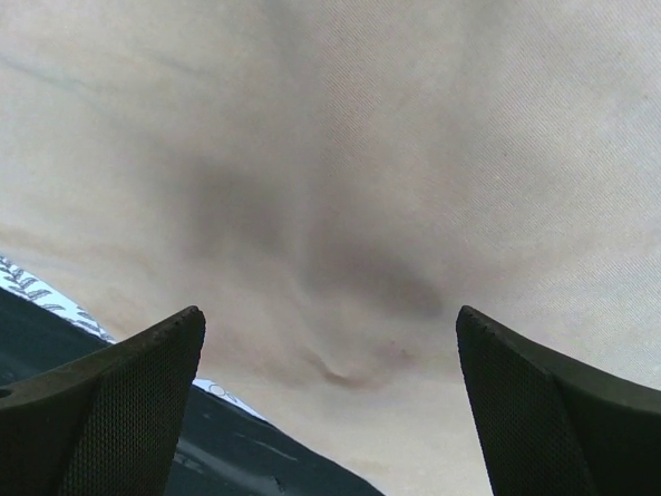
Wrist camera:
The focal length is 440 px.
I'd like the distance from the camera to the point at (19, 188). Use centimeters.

Its depth is about 17.5 cm.

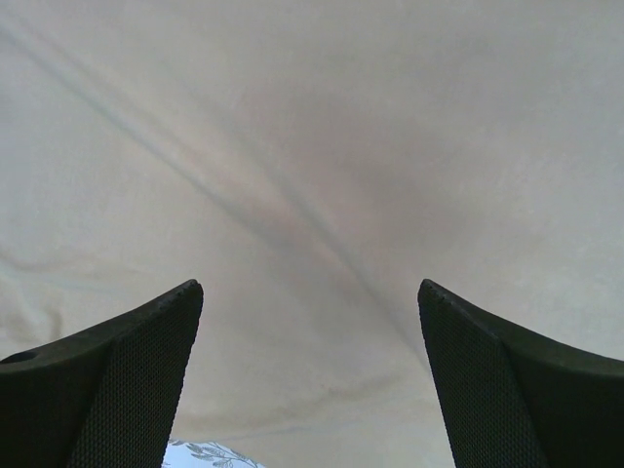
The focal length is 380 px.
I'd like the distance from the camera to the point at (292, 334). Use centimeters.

Its depth is about 24.5 cm.

